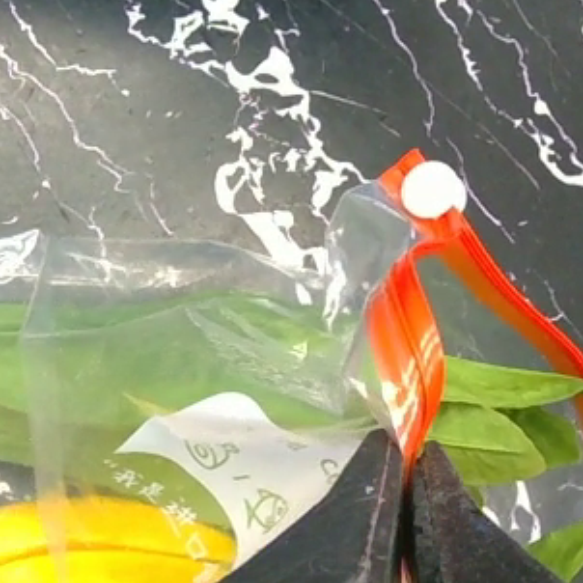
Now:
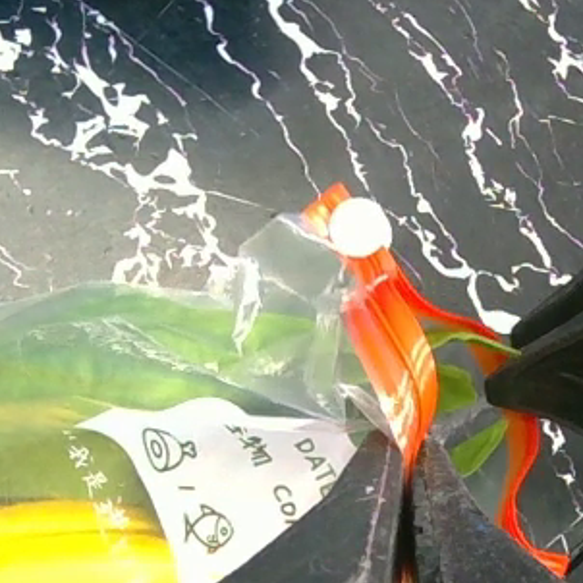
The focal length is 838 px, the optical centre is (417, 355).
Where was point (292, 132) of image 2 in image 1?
[399, 27]
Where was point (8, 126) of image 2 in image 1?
[105, 22]
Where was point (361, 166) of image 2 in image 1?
[474, 64]
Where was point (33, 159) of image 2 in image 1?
[131, 57]
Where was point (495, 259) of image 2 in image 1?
out of view
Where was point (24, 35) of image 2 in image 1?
out of view
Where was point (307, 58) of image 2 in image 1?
out of view
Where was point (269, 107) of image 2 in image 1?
[375, 0]
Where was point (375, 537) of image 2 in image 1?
on the gripper
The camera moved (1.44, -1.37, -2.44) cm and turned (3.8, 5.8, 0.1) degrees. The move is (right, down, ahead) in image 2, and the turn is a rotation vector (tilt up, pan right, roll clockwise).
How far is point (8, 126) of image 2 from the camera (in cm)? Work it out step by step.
Match in image 1: (105, 22)
Lens distortion: small
Corrected for the turn = (105, 22) rotated by (-3.8, -5.8, -0.1) degrees = (13, 72)
Shift in y = 72 − 126 = -54 px
Pixels from centre = 72 − 355 = -283 px
Depth = (focal length × move down − pixels from centre × move ahead) / shift = (838 × (-1.37) − (-283) × (-2.44)) / (-54) = (-1148.06 − 690.52) / (-54) = -1838.58 / (-54) = 34.0 cm
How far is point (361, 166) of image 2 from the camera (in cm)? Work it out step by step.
Match in image 1: (474, 64)
Lens distortion: small
Corrected for the turn = (474, 64) rotated by (-3.8, -5.8, -0.1) degrees = (388, 125)
Shift in y = 125 − 166 = -41 px
Pixels from centre = 125 − 355 = -230 px
Depth = (focal length × move down − pixels from centre × move ahead) / shift = (838 × (-1.37) − (-230) × (-2.44)) / (-41) = (-1148.06 − 561.2) / (-41) = -1709.26 / (-41) = 41.7 cm
